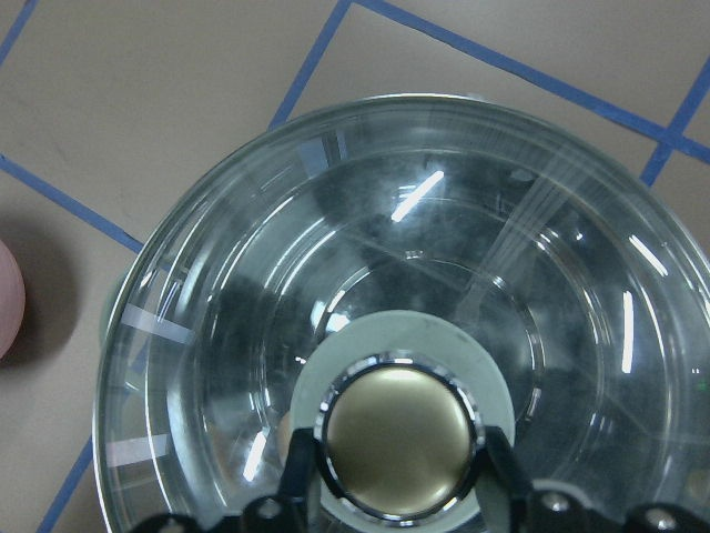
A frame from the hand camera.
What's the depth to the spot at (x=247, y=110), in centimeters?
38cm
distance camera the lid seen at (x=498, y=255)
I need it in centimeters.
26cm
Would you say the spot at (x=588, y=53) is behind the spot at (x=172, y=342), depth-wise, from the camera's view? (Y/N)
Y
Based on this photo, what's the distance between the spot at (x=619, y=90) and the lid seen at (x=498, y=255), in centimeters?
17cm
